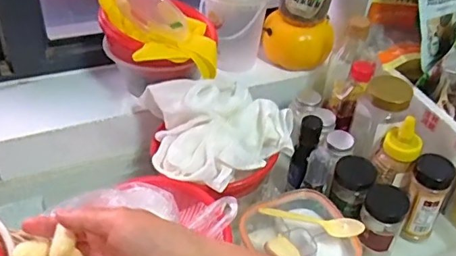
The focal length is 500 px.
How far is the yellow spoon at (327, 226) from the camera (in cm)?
64.5
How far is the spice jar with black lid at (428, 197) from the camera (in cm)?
72.8
